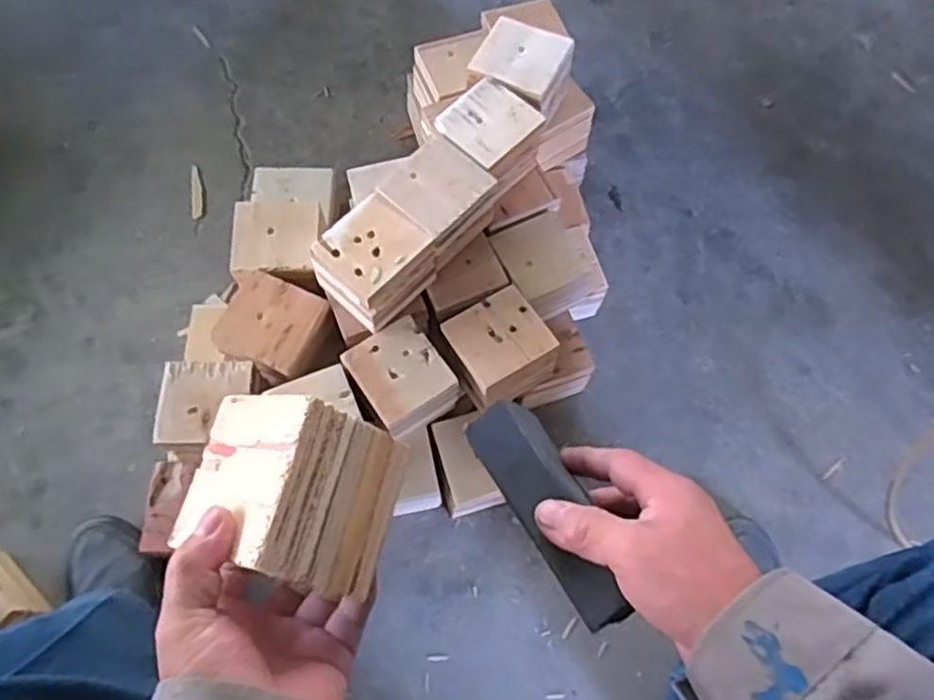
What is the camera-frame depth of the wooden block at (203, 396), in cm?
69.7
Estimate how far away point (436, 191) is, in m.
0.702
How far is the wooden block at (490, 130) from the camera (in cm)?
74.1
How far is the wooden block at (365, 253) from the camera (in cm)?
71.4
